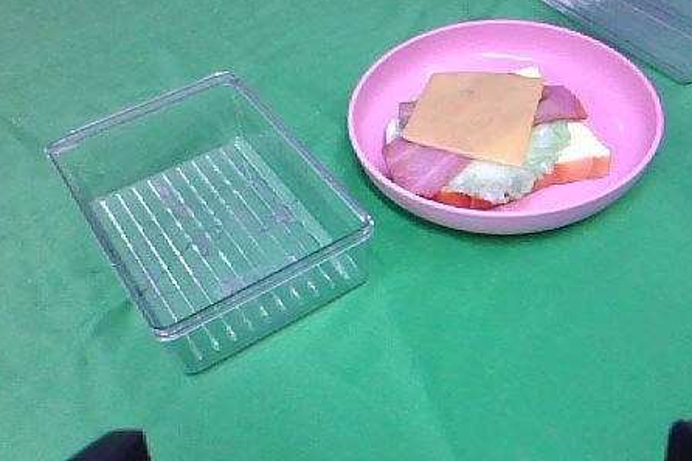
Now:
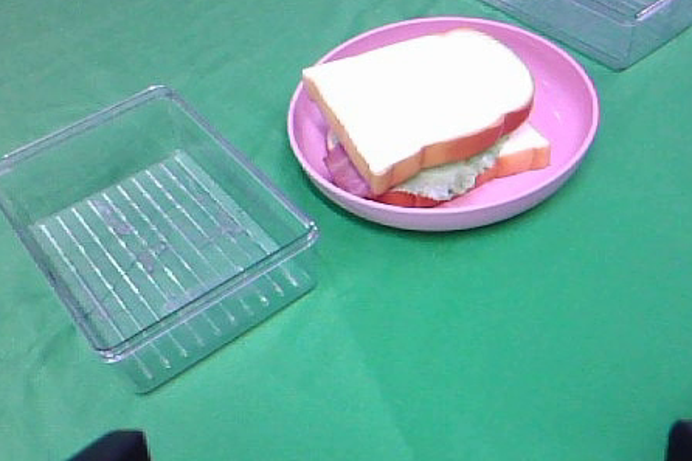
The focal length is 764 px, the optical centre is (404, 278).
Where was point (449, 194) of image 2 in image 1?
[505, 198]
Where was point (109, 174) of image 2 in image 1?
[169, 156]
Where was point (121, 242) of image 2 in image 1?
[178, 224]
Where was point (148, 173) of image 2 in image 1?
[207, 157]
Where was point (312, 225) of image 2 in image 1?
[368, 220]
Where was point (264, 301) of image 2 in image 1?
[315, 292]
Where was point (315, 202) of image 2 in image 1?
[370, 197]
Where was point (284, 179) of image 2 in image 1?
[341, 171]
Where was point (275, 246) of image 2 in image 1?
[329, 238]
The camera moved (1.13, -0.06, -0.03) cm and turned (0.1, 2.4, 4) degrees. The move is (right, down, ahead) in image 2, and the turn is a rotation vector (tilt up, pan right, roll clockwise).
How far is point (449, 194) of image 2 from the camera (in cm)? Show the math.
Same point in image 1: (505, 198)
Lens distortion: small
With the camera's turn undone = (505, 198) rotated by (-0.1, -2.4, -4) degrees = (467, 194)
Shift in x = 467 − 449 = 18 px
Pixels from centre = 467 − 404 = 63 px
Depth = (focal length × move right − pixels from centre × move ahead) / shift = (764 × 1.13 − 63 × (-0.03)) / 18 = (863.32 − (-1.89)) / 18 = 865.21 / 18 = 48.1 cm
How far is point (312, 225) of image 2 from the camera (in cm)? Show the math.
Same point in image 1: (368, 220)
Lens distortion: small
With the camera's turn undone = (368, 220) rotated by (-0.1, -2.4, -4) degrees = (332, 225)
Shift in x = 332 − 312 = 20 px
Pixels from centre = 332 − 404 = -72 px
Depth = (focal length × move right − pixels from centre × move ahead) / shift = (764 × 1.13 − (-72) × (-0.03)) / 20 = (863.32 − 2.16) / 20 = 861.16 / 20 = 43.1 cm
